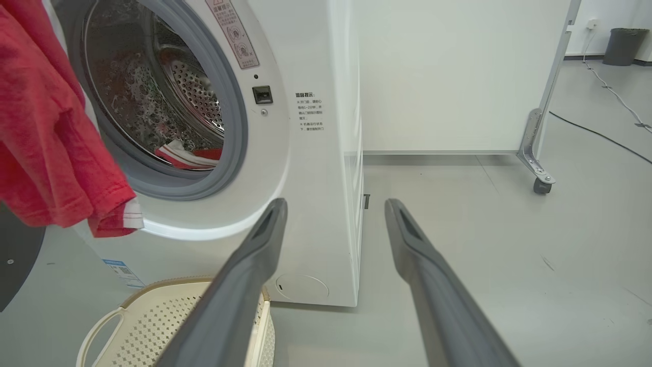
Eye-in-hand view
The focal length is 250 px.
deeper of point (590, 58) and point (600, 180)	point (590, 58)
point (473, 181) observed depth	0.844 metres
farther from camera (point (390, 112) vs point (462, 44))	point (390, 112)
Euclidean point (462, 44)–point (600, 180)	0.644 metres
